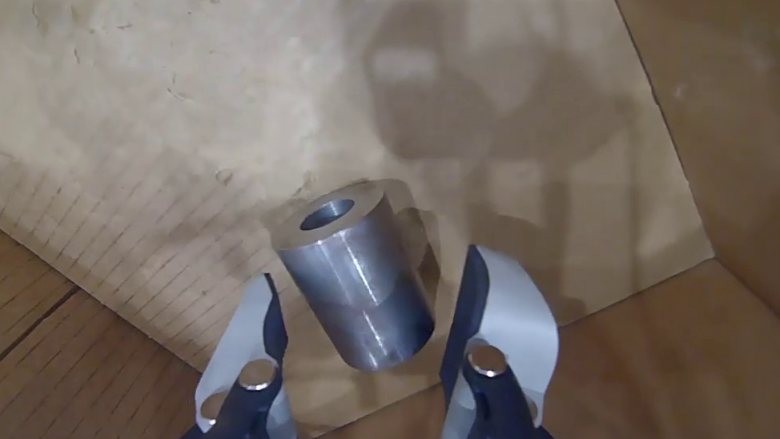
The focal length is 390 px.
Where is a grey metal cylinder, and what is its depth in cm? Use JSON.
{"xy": [352, 261], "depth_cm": 10.7}
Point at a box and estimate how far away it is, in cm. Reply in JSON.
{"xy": [123, 35], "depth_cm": 11.0}
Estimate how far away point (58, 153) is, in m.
0.131
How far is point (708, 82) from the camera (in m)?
0.084
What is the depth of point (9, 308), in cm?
14.0
